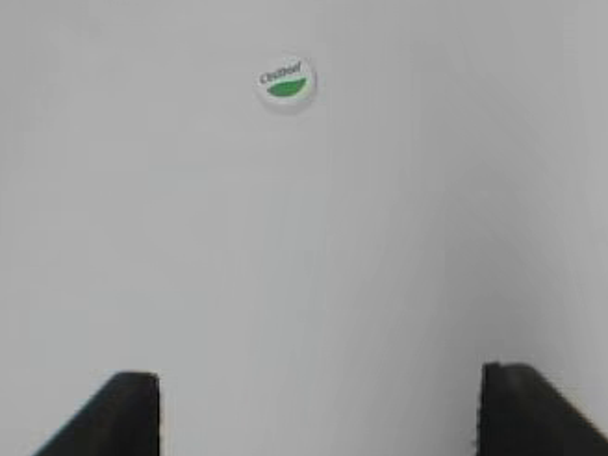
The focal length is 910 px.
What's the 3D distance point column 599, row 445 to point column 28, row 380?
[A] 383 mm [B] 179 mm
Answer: [A] 383 mm
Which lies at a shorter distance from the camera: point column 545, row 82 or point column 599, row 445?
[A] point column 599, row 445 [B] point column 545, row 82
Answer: [A] point column 599, row 445
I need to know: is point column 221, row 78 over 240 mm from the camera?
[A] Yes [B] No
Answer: [A] Yes
